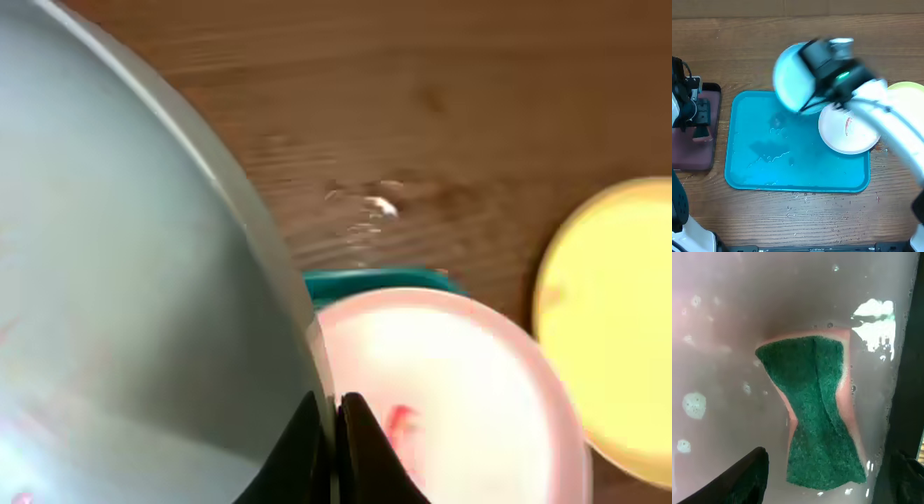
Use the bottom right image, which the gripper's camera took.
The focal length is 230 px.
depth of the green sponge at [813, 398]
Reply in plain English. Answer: Judging by eye, the green sponge at [813, 398] is 114 mm from the camera.
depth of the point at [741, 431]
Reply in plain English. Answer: Judging by eye, the point at [741, 431] is 164 mm from the camera.
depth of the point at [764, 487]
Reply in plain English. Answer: Judging by eye, the point at [764, 487] is 95 mm from the camera.
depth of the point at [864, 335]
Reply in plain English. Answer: Judging by eye, the point at [864, 335] is 134 mm from the camera.
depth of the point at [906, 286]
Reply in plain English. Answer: Judging by eye, the point at [906, 286] is 123 mm from the camera.
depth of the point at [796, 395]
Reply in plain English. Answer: Judging by eye, the point at [796, 395] is 116 mm from the camera.
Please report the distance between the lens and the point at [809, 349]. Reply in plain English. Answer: From where the picture was taken, the point at [809, 349] is about 108 mm away.
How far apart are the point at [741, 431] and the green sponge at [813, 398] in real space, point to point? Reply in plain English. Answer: The point at [741, 431] and the green sponge at [813, 398] sit about 74 mm from each other.
